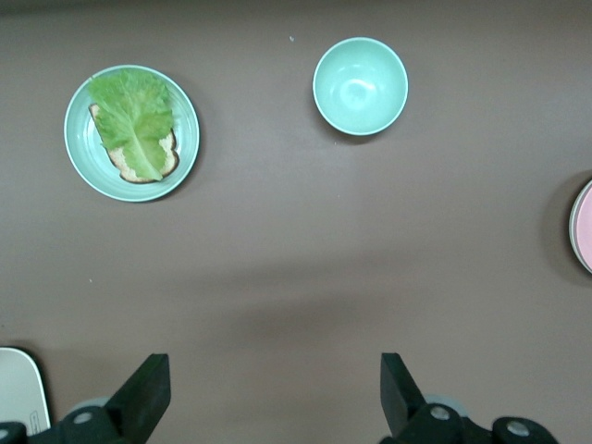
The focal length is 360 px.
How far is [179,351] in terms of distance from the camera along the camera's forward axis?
583 mm

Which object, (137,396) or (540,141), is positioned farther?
(540,141)

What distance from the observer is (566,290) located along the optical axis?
586mm

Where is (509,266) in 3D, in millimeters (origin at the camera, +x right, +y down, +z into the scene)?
(343, 67, 581)

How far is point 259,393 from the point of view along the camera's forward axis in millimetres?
591

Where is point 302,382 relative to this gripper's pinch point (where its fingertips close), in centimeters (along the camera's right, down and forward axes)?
(1.7, 19.6, 42.6)

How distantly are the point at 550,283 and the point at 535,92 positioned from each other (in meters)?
0.308

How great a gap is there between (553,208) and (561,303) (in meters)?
0.159

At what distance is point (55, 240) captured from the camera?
1.852 ft

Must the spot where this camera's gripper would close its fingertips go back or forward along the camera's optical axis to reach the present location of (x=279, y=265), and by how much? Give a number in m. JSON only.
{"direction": "forward", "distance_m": 0.409}

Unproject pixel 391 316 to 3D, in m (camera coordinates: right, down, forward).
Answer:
(0.152, 0.148, 0.584)

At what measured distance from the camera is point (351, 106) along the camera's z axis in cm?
54.5

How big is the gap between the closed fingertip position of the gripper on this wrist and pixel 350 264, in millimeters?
422

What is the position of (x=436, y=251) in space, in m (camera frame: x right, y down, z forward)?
(0.221, 0.040, 0.577)

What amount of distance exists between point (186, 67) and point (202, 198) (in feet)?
0.662

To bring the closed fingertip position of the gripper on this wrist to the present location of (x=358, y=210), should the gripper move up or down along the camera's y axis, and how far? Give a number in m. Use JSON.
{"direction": "up", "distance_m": 0.087}

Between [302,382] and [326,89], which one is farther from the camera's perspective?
[302,382]

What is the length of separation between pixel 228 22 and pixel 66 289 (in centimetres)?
49.1

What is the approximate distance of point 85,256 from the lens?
1.862ft

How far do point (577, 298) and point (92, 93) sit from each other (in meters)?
0.825

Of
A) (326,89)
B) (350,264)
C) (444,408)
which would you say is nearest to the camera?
(444,408)

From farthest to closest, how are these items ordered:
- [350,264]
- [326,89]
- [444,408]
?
[350,264], [326,89], [444,408]

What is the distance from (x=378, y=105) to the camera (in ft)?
1.770

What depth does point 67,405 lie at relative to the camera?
58.7 centimetres

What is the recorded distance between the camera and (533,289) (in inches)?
23.03

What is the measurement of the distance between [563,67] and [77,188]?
2.573 ft

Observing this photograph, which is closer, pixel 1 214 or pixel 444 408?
pixel 444 408
